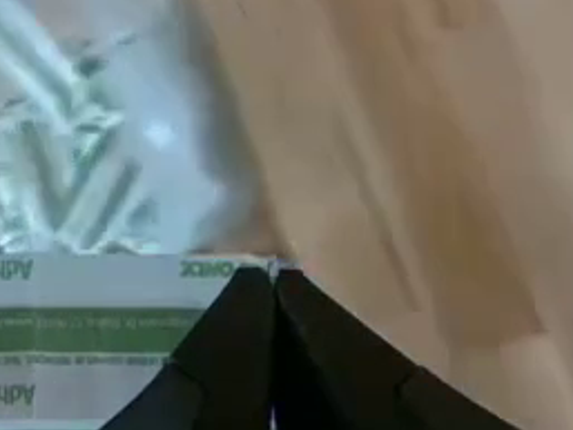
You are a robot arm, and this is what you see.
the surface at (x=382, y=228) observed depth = 299 millimetres
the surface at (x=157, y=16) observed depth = 302 millimetres
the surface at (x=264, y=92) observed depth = 319 millimetres
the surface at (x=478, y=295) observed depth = 282 millimetres
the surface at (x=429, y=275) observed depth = 292 millimetres
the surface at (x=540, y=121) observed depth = 260 millimetres
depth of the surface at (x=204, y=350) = 77 millimetres
